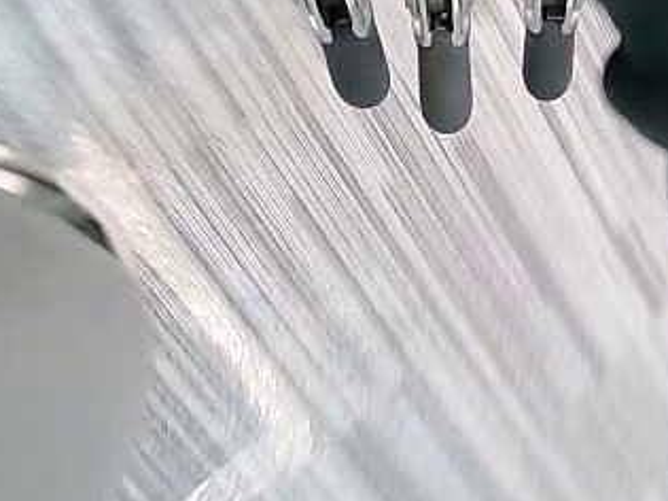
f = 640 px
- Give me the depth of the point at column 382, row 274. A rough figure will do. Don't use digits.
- Six hundred sixteen millimetres.
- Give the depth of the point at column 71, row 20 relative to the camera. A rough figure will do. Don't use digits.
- Five hundred twenty-one millimetres.
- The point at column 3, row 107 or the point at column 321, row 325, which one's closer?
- The point at column 3, row 107.
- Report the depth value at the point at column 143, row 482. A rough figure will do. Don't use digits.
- Five hundred fifty-one millimetres.
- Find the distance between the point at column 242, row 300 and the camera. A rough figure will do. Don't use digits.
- Five hundred seventy-two millimetres.
